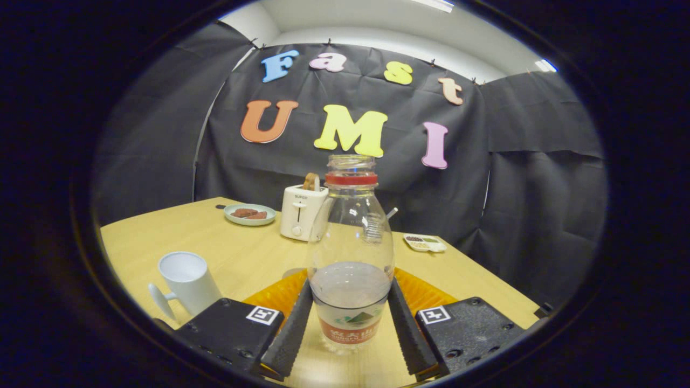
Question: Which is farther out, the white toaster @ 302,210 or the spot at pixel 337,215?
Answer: the white toaster @ 302,210

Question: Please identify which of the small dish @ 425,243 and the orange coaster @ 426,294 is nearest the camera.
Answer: the orange coaster

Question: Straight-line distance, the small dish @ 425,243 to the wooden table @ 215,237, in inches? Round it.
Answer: 27 inches

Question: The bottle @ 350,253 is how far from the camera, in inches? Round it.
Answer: 4 inches

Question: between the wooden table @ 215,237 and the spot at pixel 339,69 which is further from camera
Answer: the spot at pixel 339,69

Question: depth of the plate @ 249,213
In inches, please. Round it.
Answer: 23 inches

